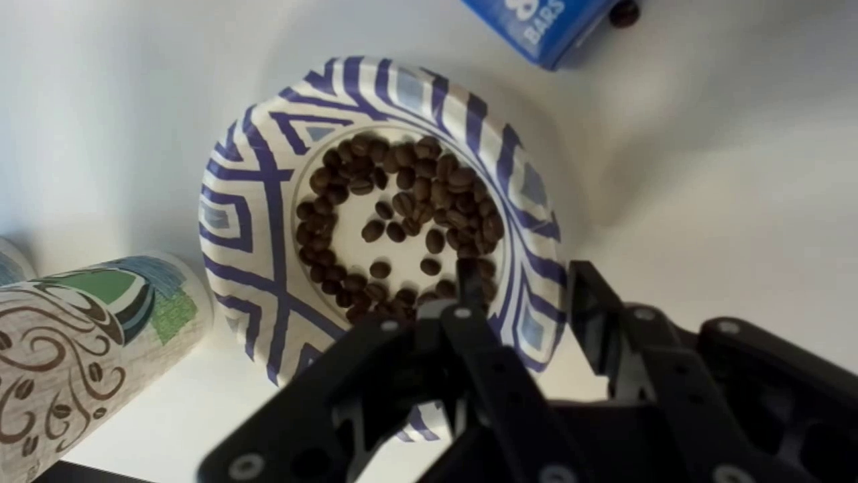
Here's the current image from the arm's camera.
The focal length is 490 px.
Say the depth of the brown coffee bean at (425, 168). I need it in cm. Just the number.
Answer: 18.3
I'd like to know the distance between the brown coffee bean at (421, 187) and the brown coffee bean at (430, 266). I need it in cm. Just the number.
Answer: 3.3
